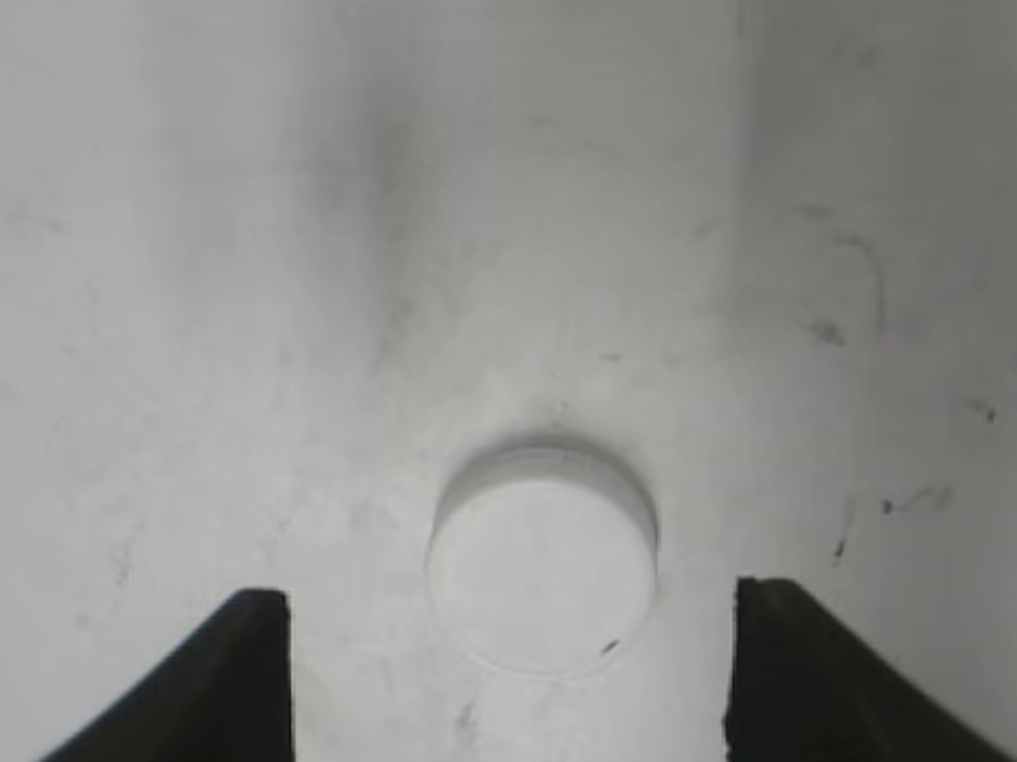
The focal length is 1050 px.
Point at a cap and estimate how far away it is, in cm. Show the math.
Pixel: (542, 559)
Edge pixels: (538, 672), (548, 433)
Apparent size = sqrt((548 - 538)^2 + (672 - 433)^2) = 239 px
Physical size ≈ 4.1 cm
Depth = focal length * physical size / apparent size = 1050 * 4.1 / 239 = 18.0 cm
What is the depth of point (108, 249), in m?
0.167
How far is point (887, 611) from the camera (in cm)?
18.2
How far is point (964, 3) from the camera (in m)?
0.147
